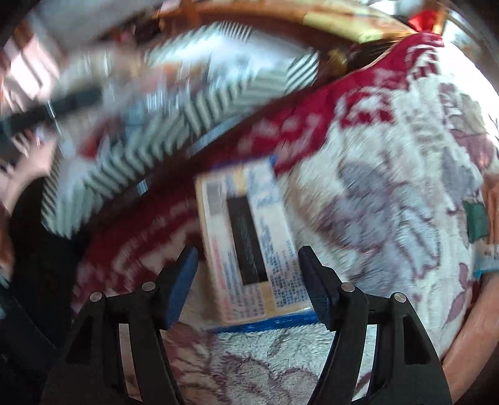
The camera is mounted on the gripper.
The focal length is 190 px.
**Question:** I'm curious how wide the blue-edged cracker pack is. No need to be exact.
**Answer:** 2 inches

